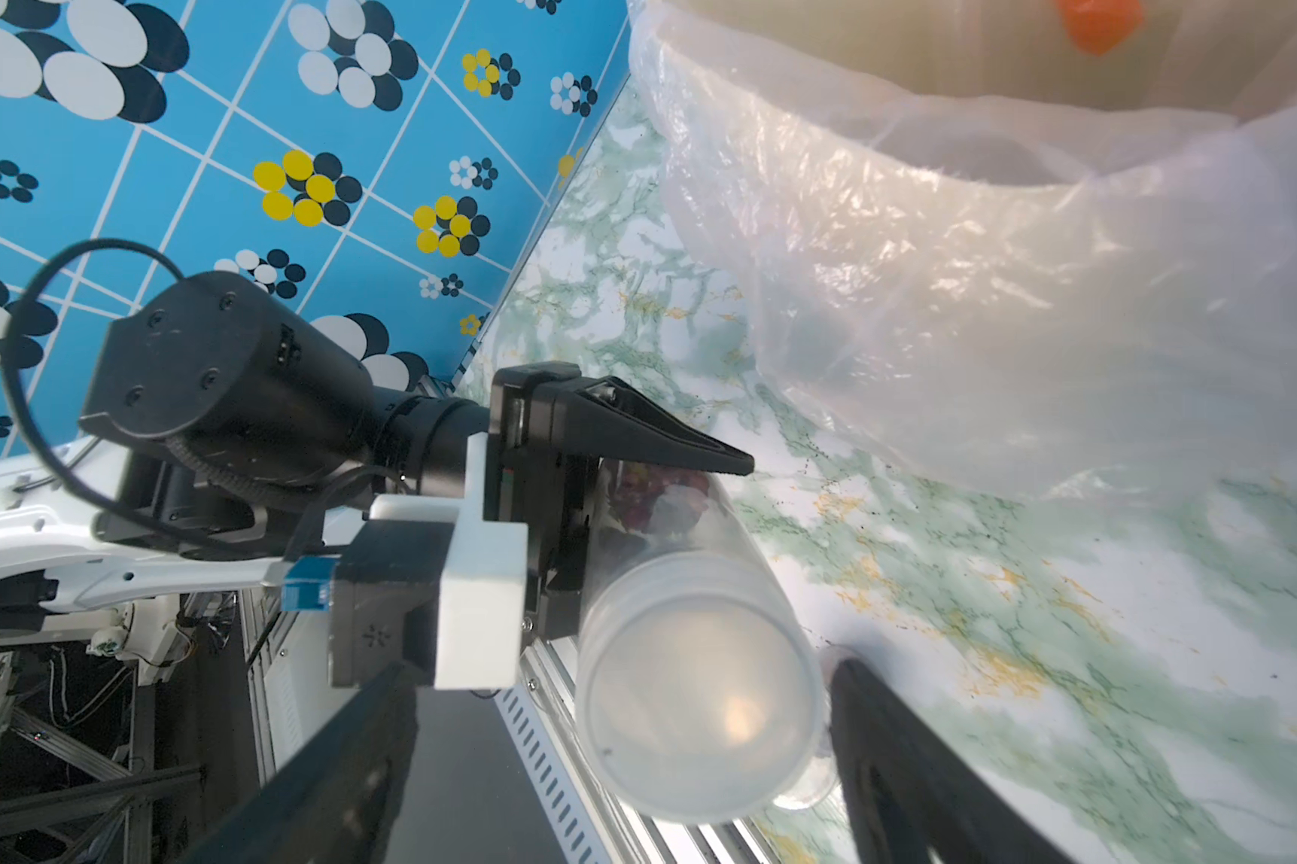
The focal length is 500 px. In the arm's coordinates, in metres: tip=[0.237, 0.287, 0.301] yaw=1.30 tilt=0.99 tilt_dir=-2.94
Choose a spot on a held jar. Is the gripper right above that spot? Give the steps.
Held jar: pixel (698, 666)
Spot straight below the gripper: (634, 686)
Error right in the image ≈ 0.011 m
Error up in the image ≈ 0.004 m
Image right, in the arm's axes = (cos(yaw), sin(yaw)) = (cos(1.30), sin(1.30)) = (0.267, 0.964)
Image up, in the arm's axes = (-sin(yaw), cos(yaw)) = (-0.964, 0.267)
Move = error right * image right + error up * image up = 0.011 * (0.267, 0.964) + 0.004 * (-0.964, 0.267) = (-0.001, 0.012) m
New position = tip + move = (0.237, 0.287) + (-0.001, 0.012) = (0.236, 0.299) m
Length of the move = sqrt((-0.001)^2 + 0.012^2) = 0.012 m
Lined up (within 0.02 m)? 0.012 < 0.02, so yes
